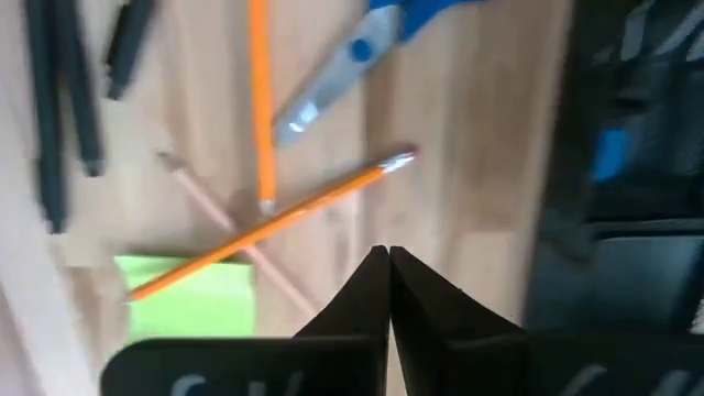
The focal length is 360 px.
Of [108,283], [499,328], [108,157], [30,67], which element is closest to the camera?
[499,328]

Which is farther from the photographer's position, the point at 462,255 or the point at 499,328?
the point at 462,255

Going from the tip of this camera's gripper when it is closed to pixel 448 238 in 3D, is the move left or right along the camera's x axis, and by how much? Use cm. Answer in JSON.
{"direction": "right", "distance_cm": 4.0}

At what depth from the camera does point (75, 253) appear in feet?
0.688

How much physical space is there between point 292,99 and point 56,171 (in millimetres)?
128

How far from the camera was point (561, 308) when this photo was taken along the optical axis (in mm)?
206

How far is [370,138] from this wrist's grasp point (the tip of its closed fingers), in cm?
8.3

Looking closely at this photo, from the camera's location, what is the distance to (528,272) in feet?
0.665

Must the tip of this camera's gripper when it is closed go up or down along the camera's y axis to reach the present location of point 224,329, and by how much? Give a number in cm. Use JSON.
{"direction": "down", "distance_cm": 6.3}

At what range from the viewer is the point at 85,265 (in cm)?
21.3

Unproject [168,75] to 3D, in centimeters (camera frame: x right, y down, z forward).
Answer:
(-8.8, -5.8, 16.7)

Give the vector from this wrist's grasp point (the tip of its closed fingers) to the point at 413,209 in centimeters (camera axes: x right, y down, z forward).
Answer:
(2.0, -1.3, 8.3)

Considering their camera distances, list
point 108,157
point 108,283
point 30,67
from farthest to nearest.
point 108,283 → point 108,157 → point 30,67

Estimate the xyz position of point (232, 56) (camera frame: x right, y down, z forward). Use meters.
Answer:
(-0.057, -0.065, 0.163)

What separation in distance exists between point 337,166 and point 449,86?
6.6cm

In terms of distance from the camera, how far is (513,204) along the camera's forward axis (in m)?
0.188

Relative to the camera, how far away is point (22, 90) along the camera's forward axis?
17.0 centimetres

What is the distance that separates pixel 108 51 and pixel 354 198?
134 mm

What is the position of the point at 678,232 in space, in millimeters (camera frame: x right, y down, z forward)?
(168, 18, 186)

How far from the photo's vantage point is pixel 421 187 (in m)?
0.188

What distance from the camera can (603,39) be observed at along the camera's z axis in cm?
15.7

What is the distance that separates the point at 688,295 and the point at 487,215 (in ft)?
0.410

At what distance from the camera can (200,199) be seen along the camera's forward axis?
191mm

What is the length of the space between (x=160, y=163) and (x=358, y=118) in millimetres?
105

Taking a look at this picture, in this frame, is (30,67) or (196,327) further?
(196,327)

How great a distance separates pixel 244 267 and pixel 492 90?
16.1 cm

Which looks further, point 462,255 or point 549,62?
point 462,255
